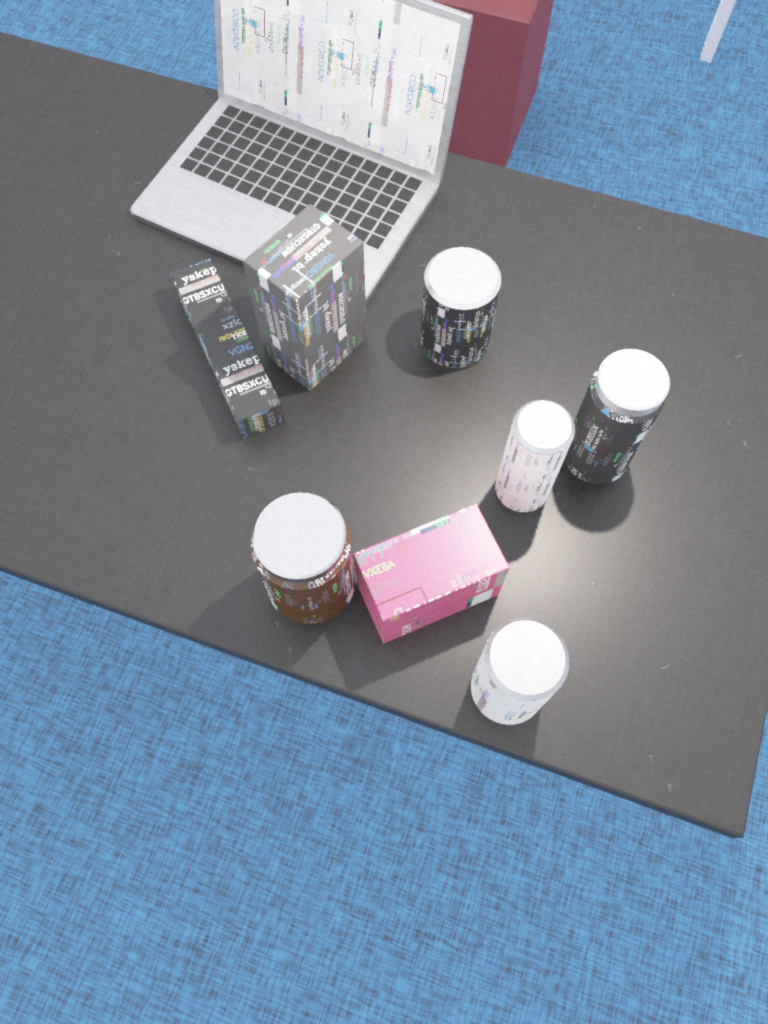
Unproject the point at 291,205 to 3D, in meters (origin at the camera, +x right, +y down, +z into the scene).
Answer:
(-0.106, -0.351, 0.972)

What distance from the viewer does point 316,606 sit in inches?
29.11

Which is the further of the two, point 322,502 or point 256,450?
point 256,450

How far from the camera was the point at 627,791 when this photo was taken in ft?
2.410

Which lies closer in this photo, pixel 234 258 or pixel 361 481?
pixel 361 481

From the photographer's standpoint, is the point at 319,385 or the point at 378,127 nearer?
the point at 319,385

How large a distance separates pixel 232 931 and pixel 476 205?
48.40 inches

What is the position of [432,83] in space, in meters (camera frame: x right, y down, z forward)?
(0.052, -0.456, 0.903)

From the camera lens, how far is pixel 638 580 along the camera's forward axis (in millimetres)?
809

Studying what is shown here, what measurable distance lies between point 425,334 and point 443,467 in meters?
0.141

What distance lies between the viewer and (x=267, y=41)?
37.63 inches

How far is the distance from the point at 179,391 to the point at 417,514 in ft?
0.935

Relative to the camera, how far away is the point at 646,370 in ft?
2.380

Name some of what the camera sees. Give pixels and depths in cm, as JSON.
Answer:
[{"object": "jar", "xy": [304, 557], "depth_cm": 68.1}, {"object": "box", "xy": [309, 295], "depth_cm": 76.2}]

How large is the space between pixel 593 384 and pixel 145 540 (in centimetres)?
44.6

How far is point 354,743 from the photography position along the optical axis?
1576 mm

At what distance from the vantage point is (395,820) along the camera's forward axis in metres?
1.524

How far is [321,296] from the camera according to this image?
78.0 centimetres
